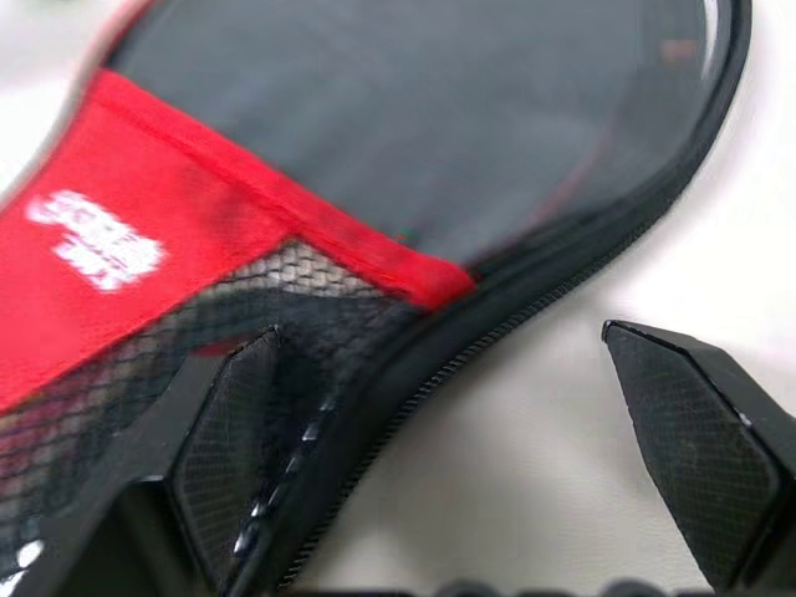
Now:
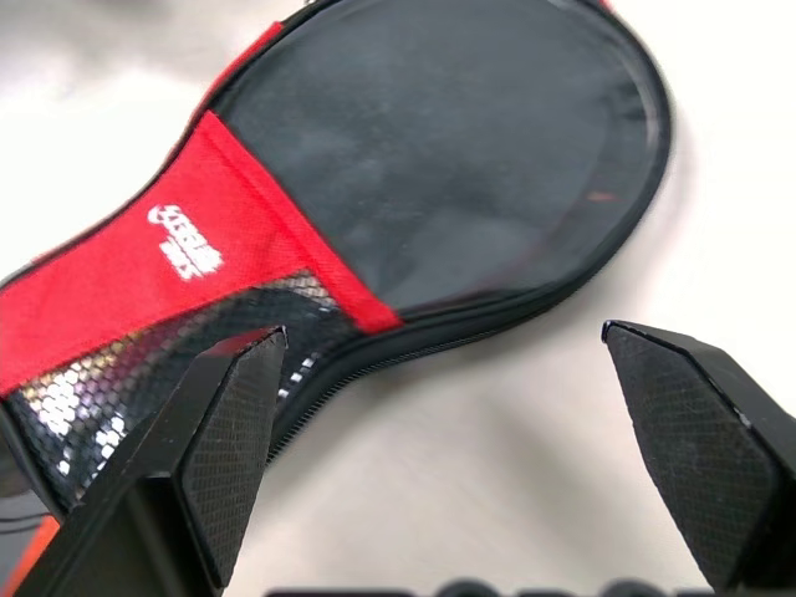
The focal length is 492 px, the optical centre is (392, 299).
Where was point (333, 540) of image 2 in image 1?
out of view
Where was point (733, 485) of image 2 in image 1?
on the gripper
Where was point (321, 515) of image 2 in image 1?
out of view
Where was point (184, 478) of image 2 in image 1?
on the gripper
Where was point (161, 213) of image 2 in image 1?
moved
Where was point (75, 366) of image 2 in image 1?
out of view
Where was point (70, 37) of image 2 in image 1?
out of view
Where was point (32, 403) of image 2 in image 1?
out of view
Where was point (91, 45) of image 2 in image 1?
out of view
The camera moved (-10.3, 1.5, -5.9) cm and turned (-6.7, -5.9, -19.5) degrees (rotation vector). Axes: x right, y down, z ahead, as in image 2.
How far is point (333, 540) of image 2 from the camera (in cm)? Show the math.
Same point in image 1: out of view, so can't triangulate
Estimated depth: about 15.2 cm
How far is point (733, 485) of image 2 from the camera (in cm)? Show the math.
Same point in image 1: it moves with the camera, so can't triangulate
Estimated depth: about 6.5 cm
